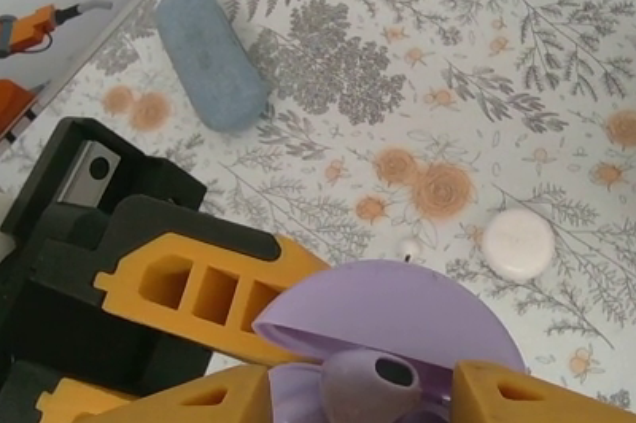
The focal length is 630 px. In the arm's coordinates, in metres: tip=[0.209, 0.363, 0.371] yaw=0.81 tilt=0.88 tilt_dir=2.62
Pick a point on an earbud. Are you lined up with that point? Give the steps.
Earbud: at (379, 414)
Spot straight below the gripper: (361, 395)
Offset right in the image ≈ 0.002 m
Offset up in the image ≈ -0.002 m
Image right, in the arm's axes = (cos(yaw), sin(yaw)) = (cos(0.81), sin(0.81)) = (0.689, 0.724)
Image up, in the arm's axes = (-sin(yaw), cos(yaw)) = (-0.724, 0.689)
Move = offset right × image right + offset up × image up = 0.002 × (0.689, 0.724) + (-0.002) × (-0.724, 0.689) = (0.003, 0.000) m
Goal = tip + move = (0.209, 0.363) + (0.003, 0.000) = (0.212, 0.363) m
Distance to move = √(0.003² + 0.000²) = 0.003 m
Lined up (within 0.02 m)? 0.003 < 0.02, so yes
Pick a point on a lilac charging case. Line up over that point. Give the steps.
Lilac charging case: at (404, 310)
Spot straight below the gripper: (361, 395)
Offset right in the image ≈ 0.007 m
Offset up in the image ≈ 0.013 m
Image right, in the arm's axes = (cos(yaw), sin(yaw)) = (cos(0.81), sin(0.81)) = (0.689, 0.724)
Image up, in the arm's axes = (-sin(yaw), cos(yaw)) = (-0.724, 0.689)
Move = offset right × image right + offset up × image up = 0.007 × (0.689, 0.724) + 0.013 × (-0.724, 0.689) = (-0.005, 0.014) m
Goal = tip + move = (0.209, 0.363) + (-0.005, 0.014) = (0.204, 0.377) m
Distance to move = √((-0.005)² + 0.014²) = 0.015 m
Lined up already (within 0.02 m)? 0.015 < 0.02, so yes
